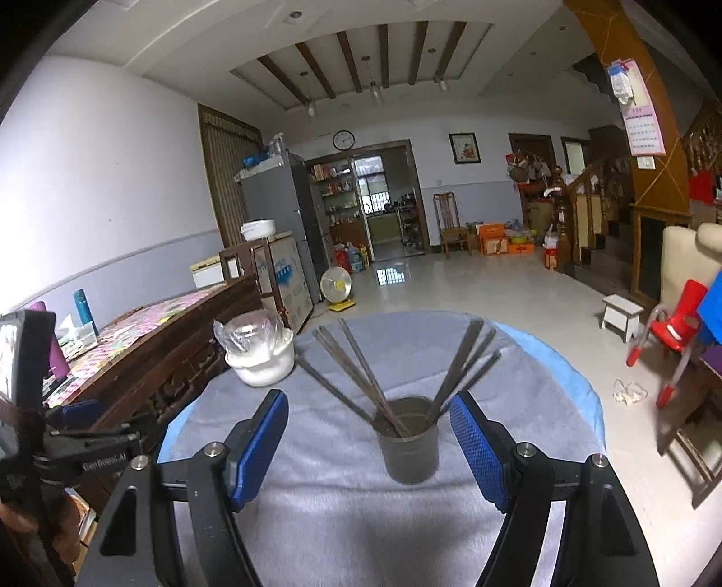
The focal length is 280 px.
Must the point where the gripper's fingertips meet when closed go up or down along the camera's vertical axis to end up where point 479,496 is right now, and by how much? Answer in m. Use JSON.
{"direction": "down", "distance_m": 0.187}

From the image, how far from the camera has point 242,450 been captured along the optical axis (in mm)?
75

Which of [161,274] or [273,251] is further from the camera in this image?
[273,251]

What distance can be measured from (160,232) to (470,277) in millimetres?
3166

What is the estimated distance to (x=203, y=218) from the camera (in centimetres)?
213.9

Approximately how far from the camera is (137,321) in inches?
30.19

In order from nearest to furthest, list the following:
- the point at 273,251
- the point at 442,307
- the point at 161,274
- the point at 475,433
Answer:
the point at 475,433 → the point at 161,274 → the point at 273,251 → the point at 442,307

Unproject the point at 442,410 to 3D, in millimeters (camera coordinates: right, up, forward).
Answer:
(82, -97, 276)

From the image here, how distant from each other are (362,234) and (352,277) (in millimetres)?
1016

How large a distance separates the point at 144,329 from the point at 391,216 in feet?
15.909

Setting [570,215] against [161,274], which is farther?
[570,215]

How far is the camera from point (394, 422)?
334mm

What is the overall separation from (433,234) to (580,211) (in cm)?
264.0

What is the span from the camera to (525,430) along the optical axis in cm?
34.9

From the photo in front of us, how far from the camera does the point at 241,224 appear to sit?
2774 millimetres

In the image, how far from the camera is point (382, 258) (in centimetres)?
494.3

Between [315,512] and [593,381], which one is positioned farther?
[593,381]

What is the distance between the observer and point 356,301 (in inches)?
122.38

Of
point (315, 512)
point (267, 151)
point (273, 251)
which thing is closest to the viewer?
point (315, 512)

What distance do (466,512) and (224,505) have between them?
319mm

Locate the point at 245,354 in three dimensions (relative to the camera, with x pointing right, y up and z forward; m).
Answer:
(-0.273, -0.082, 0.587)

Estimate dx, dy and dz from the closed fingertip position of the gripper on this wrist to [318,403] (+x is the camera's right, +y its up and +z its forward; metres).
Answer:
(-0.094, -0.134, 0.405)

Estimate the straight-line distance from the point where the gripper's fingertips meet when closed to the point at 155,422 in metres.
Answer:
0.199

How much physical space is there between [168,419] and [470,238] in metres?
4.576

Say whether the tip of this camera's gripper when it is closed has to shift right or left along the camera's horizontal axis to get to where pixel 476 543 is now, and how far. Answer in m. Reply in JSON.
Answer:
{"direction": "right", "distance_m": 0.123}

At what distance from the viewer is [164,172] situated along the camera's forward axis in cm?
157.4

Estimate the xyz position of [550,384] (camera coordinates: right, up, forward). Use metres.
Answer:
(0.327, -0.116, 0.402)
